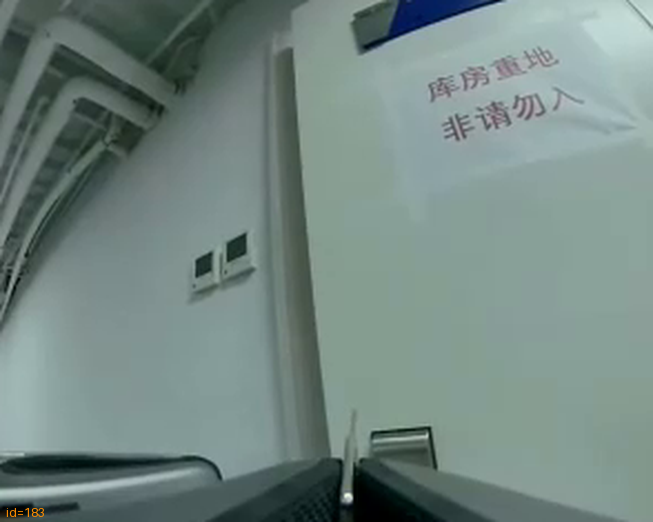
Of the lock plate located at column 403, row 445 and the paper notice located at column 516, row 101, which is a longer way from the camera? the paper notice
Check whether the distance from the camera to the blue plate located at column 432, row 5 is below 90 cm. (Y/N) Y
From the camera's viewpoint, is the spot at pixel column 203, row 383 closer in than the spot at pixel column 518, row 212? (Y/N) N
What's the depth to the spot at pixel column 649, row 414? around 21.3 cm
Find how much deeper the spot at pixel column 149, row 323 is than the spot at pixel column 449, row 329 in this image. around 46.1 cm
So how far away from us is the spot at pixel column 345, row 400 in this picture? around 39.0 cm
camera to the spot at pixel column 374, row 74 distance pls around 51.6 cm
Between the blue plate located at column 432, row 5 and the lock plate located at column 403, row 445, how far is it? around 67.4 cm
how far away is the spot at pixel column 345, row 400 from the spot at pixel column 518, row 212 around 30.5 cm
